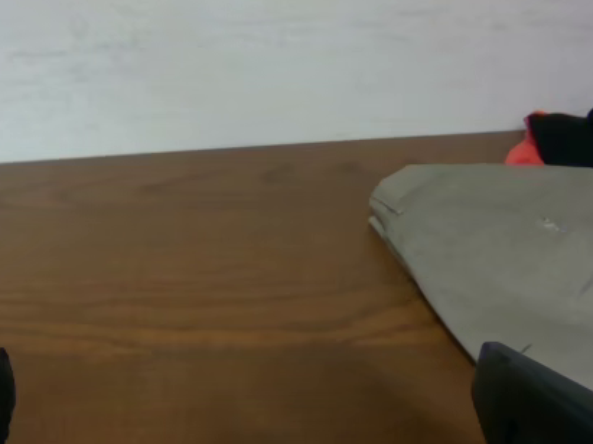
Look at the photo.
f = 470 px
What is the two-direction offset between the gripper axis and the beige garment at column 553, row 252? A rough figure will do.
To center the beige garment at column 553, row 252 on the tool axis, the gripper moves 213 millimeters to the right and 86 millimeters down.

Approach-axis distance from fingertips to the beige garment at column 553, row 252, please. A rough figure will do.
208 millimeters from the fingertips.

